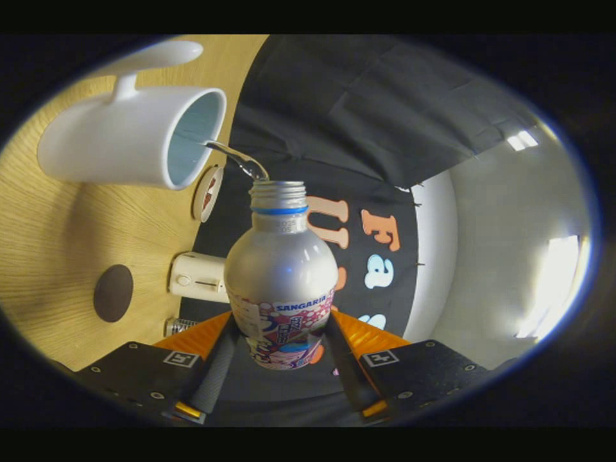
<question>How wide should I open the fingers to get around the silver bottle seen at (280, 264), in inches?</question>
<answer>2.4</answer>
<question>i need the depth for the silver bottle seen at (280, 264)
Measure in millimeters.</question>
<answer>96</answer>
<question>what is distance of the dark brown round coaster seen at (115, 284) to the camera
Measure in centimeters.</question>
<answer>18.3</answer>
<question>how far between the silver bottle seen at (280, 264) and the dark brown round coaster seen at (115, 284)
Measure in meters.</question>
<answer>0.212</answer>
